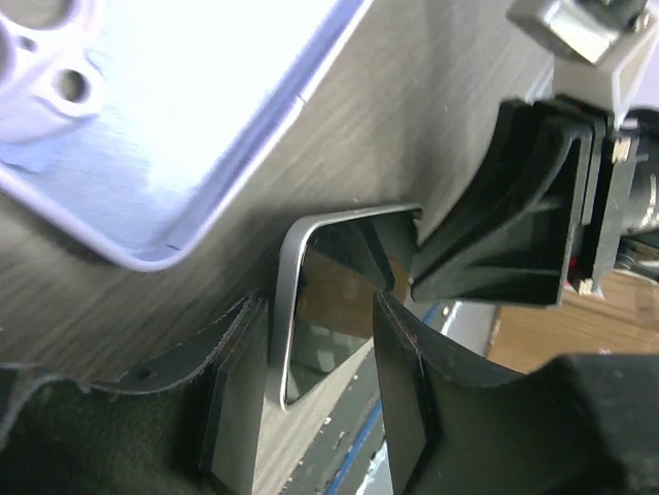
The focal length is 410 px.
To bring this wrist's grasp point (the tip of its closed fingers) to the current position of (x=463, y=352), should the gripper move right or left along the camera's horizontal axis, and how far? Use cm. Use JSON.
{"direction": "right", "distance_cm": 3.2}

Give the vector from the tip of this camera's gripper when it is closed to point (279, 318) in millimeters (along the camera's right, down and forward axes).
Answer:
(-16, 7, 2)

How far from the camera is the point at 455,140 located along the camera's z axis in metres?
0.29

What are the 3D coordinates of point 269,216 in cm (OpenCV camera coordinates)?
(-2.2, -1.2, 14.8)

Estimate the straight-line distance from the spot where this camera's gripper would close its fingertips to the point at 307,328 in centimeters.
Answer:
2.0

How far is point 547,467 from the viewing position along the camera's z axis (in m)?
0.04

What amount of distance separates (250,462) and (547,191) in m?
0.18

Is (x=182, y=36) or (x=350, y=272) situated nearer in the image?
(x=182, y=36)

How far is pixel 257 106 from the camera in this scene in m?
0.13

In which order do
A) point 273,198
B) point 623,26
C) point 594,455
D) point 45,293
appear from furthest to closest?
point 623,26 > point 273,198 > point 45,293 > point 594,455

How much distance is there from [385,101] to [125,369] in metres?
0.16

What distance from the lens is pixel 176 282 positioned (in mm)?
121

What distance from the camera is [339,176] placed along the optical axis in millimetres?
180

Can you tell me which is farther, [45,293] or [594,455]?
[45,293]

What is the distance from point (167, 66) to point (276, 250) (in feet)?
0.24

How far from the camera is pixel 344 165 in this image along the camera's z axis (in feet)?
0.59

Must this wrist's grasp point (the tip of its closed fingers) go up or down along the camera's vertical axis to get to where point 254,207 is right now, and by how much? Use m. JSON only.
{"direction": "up", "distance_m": 0.033}

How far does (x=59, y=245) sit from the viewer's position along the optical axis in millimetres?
91

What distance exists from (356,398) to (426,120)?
0.18 meters

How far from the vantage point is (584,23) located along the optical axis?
0.565 ft

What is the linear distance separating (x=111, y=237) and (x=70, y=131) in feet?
0.09

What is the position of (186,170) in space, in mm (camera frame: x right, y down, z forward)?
(-40, -22, 113)

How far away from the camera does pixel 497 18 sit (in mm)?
302

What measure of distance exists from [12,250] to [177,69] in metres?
0.06

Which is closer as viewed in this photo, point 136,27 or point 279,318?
point 136,27

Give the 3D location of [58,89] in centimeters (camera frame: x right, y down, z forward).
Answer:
(-5.7, -3.3, 8.3)

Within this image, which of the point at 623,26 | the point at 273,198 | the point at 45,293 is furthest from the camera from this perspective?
the point at 623,26
